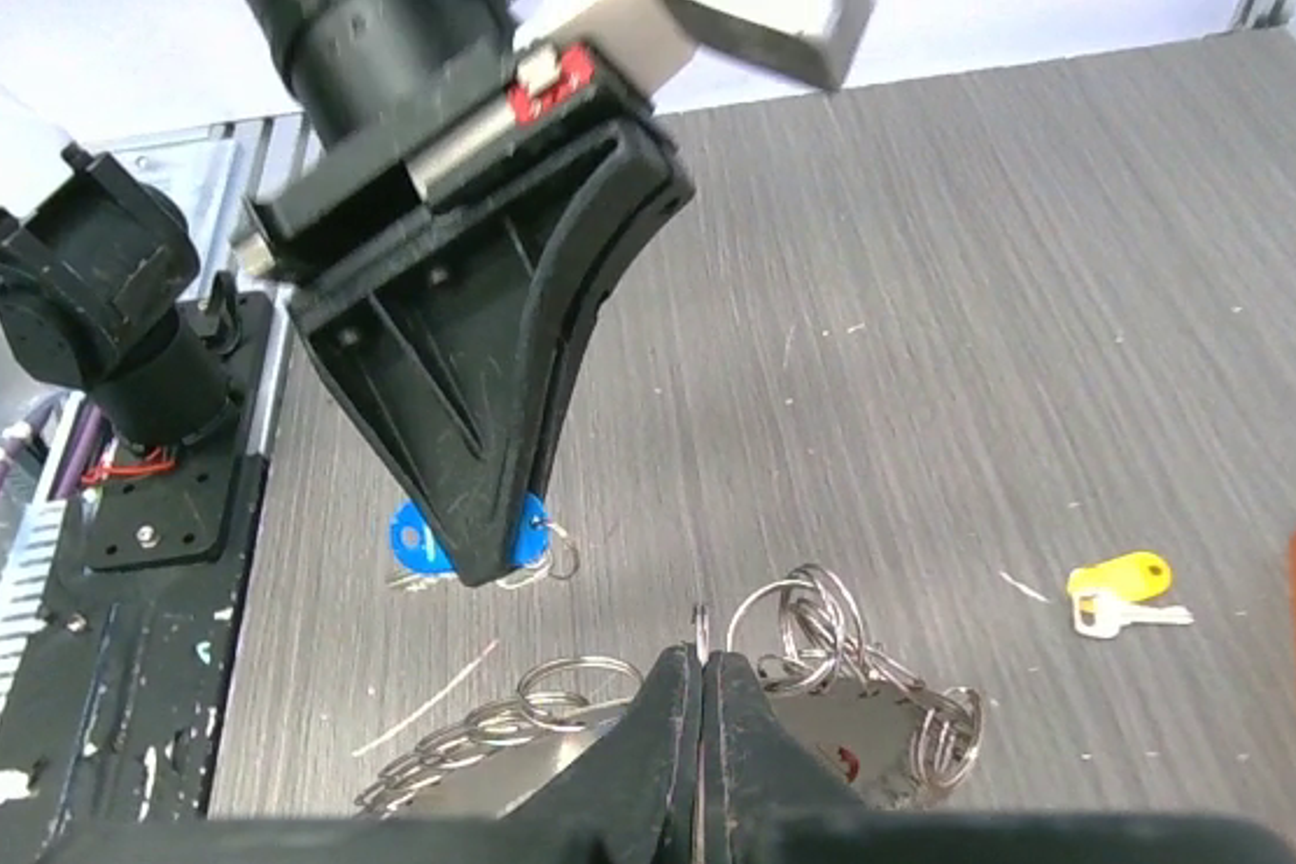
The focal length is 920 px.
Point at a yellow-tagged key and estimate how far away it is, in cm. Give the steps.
Position in the image: (1136, 578)
Edge pixels: (1068, 577), (1171, 577)
Size in pixels = 1171 - 1068 = 103 px
Real size ~ 4.7 cm
Distance = focal length * real size / size in pixels = 920 * 4.7 / 103 = 42.0 cm
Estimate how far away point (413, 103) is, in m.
0.200
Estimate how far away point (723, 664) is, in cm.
13.4
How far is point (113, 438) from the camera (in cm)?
51.8
